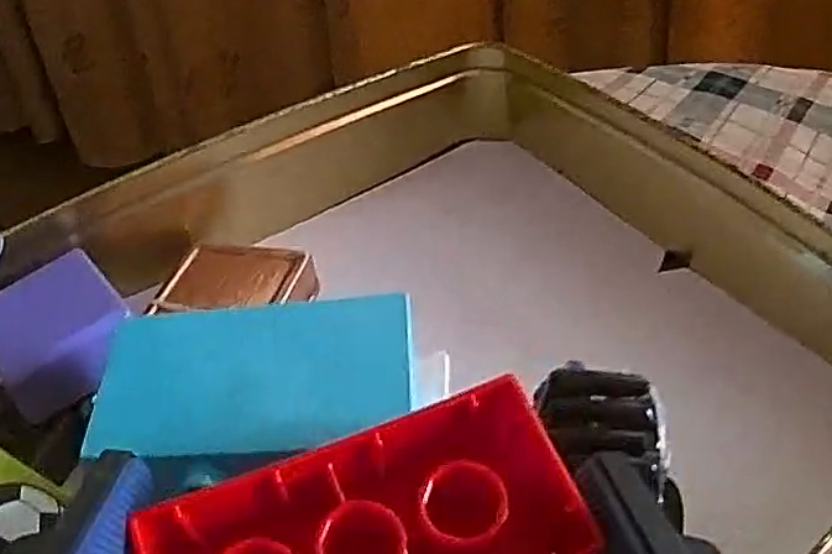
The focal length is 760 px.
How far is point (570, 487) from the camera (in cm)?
10.3
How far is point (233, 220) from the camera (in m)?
0.250
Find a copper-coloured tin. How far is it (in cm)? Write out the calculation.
Pixel: (234, 275)
Opposite edges: (168, 279), (315, 271)
Span in the image = √((315 - 168)² + (279 - 271)²) = 147 px
Actual span ≈ 4.5 cm
Distance = focal length × actual span / span in the image = 760 × 4.5 / 147 = 23.3 cm
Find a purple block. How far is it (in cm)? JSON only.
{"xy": [55, 330], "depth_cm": 18.5}
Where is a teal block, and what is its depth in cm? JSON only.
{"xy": [252, 361], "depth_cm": 14.6}
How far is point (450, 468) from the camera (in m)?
0.106
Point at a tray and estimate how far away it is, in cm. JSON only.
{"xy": [821, 268], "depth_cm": 17.8}
